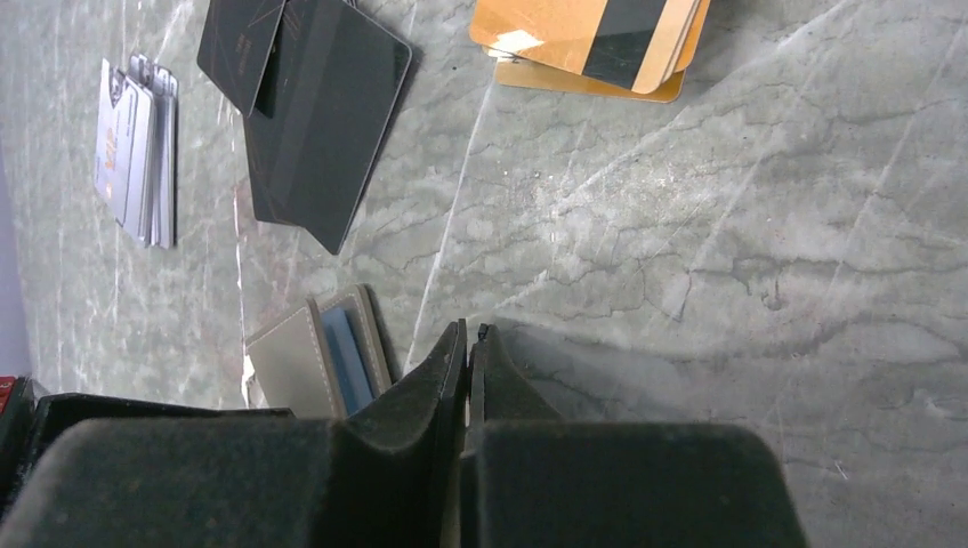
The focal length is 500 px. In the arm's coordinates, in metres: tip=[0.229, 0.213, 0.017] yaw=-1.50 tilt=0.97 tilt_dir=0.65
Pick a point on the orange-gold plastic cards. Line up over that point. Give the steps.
Orange-gold plastic cards: pixel (572, 39)
Where the gripper would land: (489, 329)
Error right in the image ≈ 0.037 m
Error up in the image ≈ 0.075 m
Image right, in the arm's axes = (cos(yaw), sin(yaw)) = (cos(-1.50), sin(-1.50)) = (0.071, -0.997)
Image up, in the arm's axes = (-sin(yaw), cos(yaw)) = (0.997, 0.071)
Move = error right * image right + error up * image up = 0.037 * (0.071, -0.997) + 0.075 * (0.997, 0.071) = (0.077, -0.032) m
New position = tip + move = (0.229, 0.213) + (0.077, -0.032) = (0.306, 0.181) m
Distance to move = sqrt(0.077^2 + (-0.032)^2) = 0.083 m
Lined up before the move (within 0.02 m)? 0.083 >= 0.02, so no
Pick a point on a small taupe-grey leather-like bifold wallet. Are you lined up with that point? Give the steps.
Small taupe-grey leather-like bifold wallet: pixel (291, 363)
Where the gripper would land: (489, 329)
Error right in the image ≈ -0.082 m
Error up in the image ≈ -0.021 m
Image right, in the arm's axes = (cos(yaw), sin(yaw)) = (cos(-1.50), sin(-1.50)) = (0.071, -0.997)
Image up, in the arm's axes = (-sin(yaw), cos(yaw)) = (0.997, 0.071)
Move = error right * image right + error up * image up = -0.082 * (0.071, -0.997) + (-0.021) * (0.997, 0.071) = (-0.027, 0.080) m
New position = tip + move = (0.229, 0.213) + (-0.027, 0.080) = (0.202, 0.293) m
Distance to move = sqrt((-0.027)^2 + 0.080^2) = 0.084 m
Lined up (within 0.02 m)? 0.084 >= 0.02, so no
